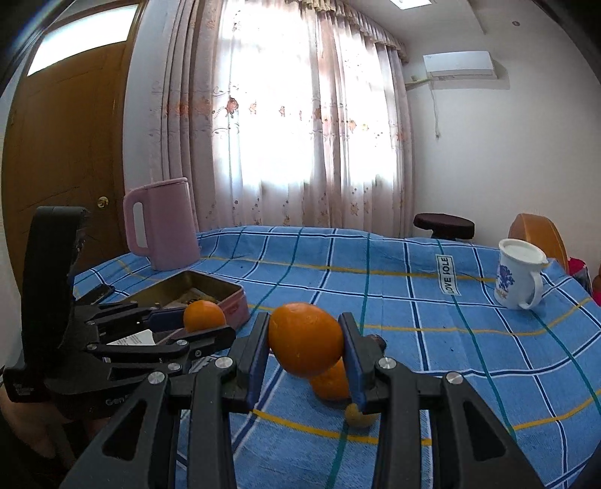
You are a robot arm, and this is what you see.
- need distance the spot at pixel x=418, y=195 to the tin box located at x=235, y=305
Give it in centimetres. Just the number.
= 255.3
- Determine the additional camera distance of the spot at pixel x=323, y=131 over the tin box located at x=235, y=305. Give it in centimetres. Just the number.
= 106.7
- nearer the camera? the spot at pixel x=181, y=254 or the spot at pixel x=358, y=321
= spot at pixel x=358, y=321
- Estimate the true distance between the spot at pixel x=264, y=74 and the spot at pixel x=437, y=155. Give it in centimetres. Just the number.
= 192.7
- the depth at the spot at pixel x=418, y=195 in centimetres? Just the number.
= 228.8
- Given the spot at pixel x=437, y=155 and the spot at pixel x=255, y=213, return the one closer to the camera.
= spot at pixel x=255, y=213
